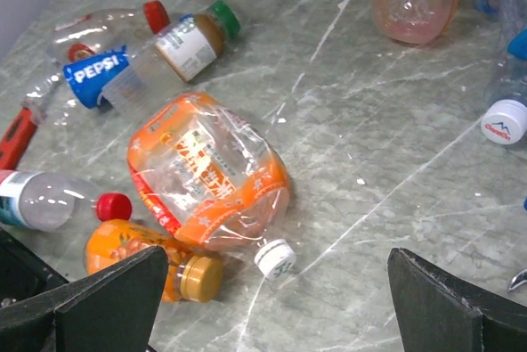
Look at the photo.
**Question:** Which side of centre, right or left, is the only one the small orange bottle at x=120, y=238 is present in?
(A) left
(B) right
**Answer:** A

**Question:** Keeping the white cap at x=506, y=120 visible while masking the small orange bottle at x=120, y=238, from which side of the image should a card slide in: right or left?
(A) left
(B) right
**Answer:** A

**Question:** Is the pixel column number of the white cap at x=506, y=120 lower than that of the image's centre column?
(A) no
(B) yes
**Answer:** A

